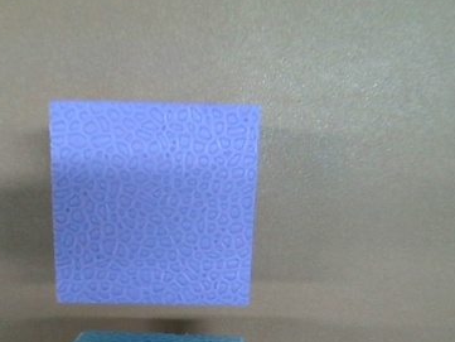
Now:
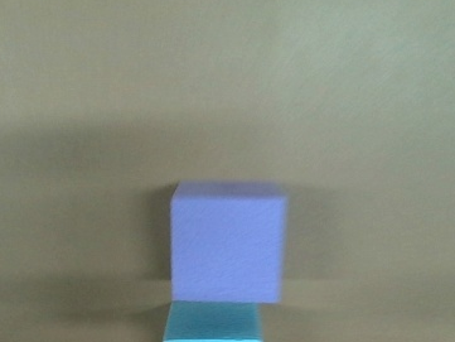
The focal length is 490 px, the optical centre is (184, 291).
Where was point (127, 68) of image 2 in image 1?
out of view
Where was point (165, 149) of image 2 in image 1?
[54, 71]
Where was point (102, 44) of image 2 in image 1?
out of view
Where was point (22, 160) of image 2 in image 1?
out of view
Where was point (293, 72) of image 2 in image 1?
out of view
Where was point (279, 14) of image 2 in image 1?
out of view
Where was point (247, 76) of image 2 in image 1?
out of view
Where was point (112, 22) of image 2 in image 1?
out of view
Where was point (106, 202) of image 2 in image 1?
out of view
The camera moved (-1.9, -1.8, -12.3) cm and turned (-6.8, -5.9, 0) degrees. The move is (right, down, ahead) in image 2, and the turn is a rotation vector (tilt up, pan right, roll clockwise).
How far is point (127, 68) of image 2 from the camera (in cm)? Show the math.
Same point in image 1: out of view, so can't triangulate
Depth: about 28.6 cm
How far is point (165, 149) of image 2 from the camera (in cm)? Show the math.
Same point in image 1: (54, 71)
Lens distortion: small
Corrected for the turn = (54, 71) rotated by (6.8, 5.9, 0) degrees = (100, 3)
Disparity in y = 3 - 149 = -146 px
Pixels from centre = 3 - 291 = -288 px
Depth = (focal length * move down - pixels from centre * move ahead) / disparity = (490 * (-1.8) - (-288) * (-12.3)) / (-146) = (-882 - 3542.4) / (-146) = -4424.4 / (-146) = 30.3 cm
